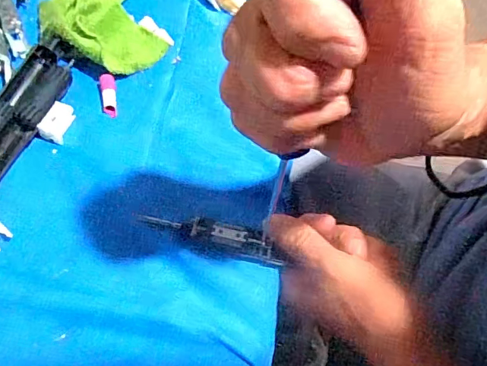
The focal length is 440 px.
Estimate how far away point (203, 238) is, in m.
0.303
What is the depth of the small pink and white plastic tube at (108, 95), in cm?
36.2
